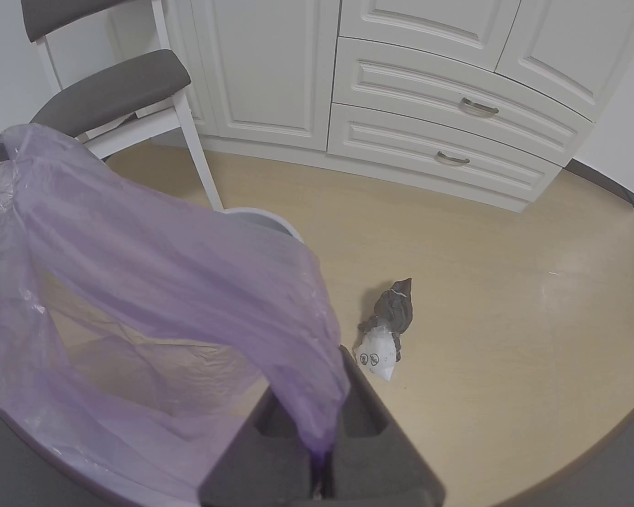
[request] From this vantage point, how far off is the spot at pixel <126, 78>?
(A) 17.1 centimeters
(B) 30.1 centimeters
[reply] B
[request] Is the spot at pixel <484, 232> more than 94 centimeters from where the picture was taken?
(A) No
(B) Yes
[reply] A
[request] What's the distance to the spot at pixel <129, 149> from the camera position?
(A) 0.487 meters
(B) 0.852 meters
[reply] B
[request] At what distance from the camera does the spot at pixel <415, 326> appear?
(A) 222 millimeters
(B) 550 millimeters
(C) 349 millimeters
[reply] B
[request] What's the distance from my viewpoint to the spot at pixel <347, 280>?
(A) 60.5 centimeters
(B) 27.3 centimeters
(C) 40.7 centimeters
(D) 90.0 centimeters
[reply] A
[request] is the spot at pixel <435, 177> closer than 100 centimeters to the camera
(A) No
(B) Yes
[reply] B
